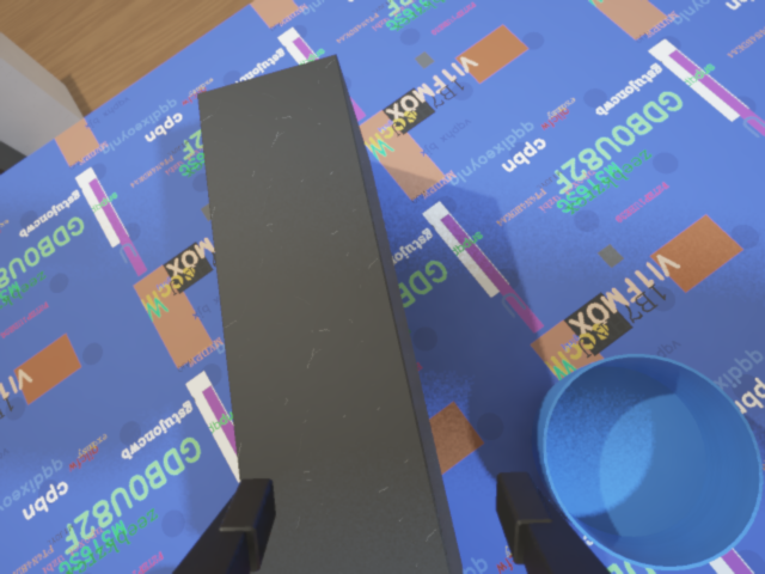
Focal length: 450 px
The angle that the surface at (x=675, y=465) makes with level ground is 0°.
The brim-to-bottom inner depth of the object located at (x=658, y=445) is 1.4 inches.
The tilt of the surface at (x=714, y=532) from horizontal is 89°.
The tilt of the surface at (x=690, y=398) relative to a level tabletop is 86°.
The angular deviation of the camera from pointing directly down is 17°.
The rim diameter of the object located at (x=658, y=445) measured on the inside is 3.3 inches.
